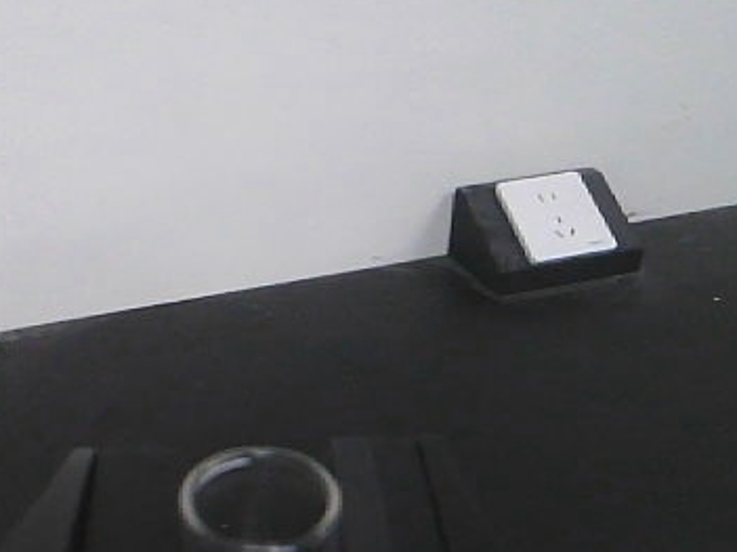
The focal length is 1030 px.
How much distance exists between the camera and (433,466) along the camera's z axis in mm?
115

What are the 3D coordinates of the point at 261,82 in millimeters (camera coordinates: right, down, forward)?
(-85, -155, 821)

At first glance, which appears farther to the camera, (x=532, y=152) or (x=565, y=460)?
(x=532, y=152)

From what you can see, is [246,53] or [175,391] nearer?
[175,391]

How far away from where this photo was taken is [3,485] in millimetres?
649

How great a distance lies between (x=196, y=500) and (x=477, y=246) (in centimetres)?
83.4

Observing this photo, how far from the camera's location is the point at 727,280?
959 mm

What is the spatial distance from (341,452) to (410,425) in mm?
624

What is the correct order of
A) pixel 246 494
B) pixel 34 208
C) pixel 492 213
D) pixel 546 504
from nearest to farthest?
pixel 246 494 → pixel 546 504 → pixel 34 208 → pixel 492 213

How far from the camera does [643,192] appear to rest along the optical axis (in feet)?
3.455

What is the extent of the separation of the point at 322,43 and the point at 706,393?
0.394 metres

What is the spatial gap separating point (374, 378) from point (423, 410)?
5.1cm

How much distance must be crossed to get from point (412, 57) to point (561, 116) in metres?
0.172

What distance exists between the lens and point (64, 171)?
0.781 metres

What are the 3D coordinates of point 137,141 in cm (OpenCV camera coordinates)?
(-18.1, -10.6, 79.6)

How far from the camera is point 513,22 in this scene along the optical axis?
0.899 meters

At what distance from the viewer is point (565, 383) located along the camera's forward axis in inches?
31.42

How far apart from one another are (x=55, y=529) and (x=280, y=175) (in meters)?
0.778

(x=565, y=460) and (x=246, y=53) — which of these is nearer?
(x=565, y=460)

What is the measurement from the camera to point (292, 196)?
34.68 inches

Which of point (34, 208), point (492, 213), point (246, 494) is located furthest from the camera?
point (492, 213)

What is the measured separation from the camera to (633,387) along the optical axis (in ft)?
2.616

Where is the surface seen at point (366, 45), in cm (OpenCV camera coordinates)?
(-0.2, -18.9, 84.8)
